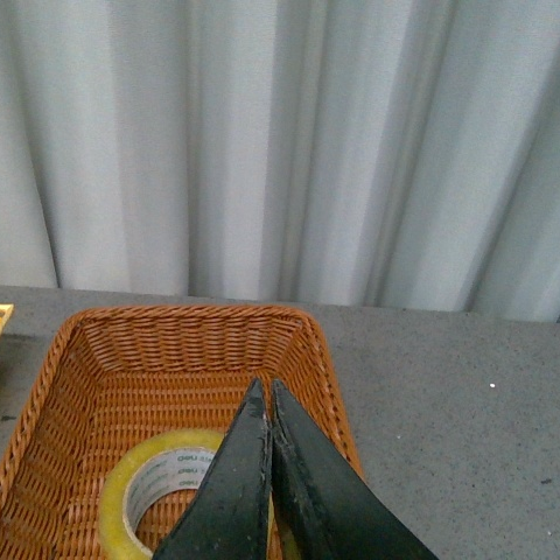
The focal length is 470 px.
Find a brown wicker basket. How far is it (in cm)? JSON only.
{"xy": [131, 373], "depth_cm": 45.9}
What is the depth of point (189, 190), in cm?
54.5
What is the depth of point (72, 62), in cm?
45.8
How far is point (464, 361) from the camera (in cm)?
50.8
